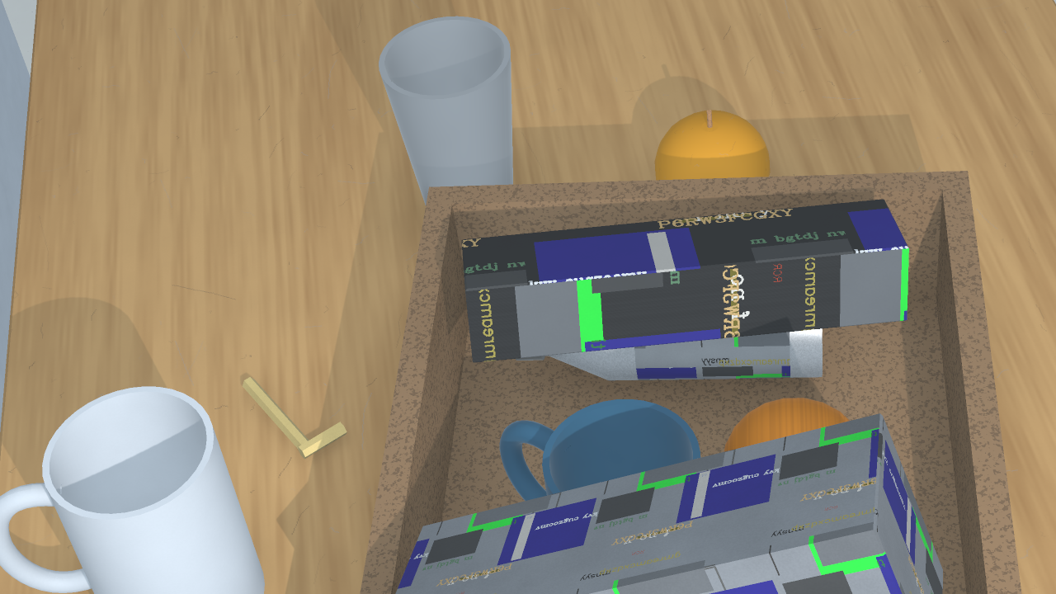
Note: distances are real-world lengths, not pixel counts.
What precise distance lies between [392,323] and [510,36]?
0.24m

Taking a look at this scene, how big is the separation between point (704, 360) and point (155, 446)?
256mm

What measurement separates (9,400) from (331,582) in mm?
218

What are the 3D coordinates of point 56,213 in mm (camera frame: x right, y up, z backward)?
(-266, 47, -1069)

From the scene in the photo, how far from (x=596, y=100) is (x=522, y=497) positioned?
12.39 inches

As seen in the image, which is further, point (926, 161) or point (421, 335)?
point (926, 161)

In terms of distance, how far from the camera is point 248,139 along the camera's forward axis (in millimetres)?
1097

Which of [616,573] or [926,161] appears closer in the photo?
[616,573]

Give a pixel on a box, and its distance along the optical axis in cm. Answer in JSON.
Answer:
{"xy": [685, 280], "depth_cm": 83.5}

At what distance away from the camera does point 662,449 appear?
2.670 feet

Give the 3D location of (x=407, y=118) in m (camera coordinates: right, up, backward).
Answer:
(-0.061, 0.091, -0.962)

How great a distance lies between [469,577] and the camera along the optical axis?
0.71 meters

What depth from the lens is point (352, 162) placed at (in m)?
1.07

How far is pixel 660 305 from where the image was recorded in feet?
2.76

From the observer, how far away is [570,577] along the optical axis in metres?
0.68

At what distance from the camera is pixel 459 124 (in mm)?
956

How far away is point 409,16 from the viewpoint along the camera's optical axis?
1163mm

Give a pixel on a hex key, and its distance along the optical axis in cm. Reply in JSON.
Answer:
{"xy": [289, 426], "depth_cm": 92.7}

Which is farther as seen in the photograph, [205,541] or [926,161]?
[926,161]
